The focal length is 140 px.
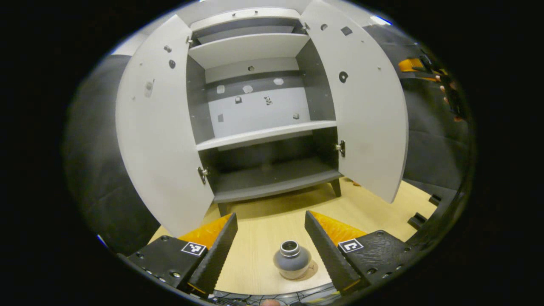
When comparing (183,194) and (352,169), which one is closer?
(183,194)

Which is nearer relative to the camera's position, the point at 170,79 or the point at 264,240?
the point at 170,79

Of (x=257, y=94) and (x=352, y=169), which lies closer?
(x=352, y=169)

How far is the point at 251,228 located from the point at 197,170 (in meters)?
0.270

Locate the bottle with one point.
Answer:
[291,259]

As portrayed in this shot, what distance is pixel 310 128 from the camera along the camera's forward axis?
372 mm

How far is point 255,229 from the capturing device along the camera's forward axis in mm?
382

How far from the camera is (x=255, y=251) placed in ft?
0.953

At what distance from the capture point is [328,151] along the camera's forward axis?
483 millimetres

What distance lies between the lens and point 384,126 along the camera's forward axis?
203mm

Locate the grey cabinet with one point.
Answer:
(259, 127)

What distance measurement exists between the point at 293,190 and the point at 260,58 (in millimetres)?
706

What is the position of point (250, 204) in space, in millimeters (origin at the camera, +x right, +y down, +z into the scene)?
(-87, 227, 519)

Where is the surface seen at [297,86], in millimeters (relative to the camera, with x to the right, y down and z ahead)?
(131, -390, 589)

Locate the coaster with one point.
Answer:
(310,268)

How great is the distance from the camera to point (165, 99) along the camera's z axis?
0.669 feet

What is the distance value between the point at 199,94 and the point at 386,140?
2.099ft

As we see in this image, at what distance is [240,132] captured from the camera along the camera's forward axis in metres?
0.626

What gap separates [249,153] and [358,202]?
1.682ft

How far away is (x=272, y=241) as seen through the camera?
0.324 m
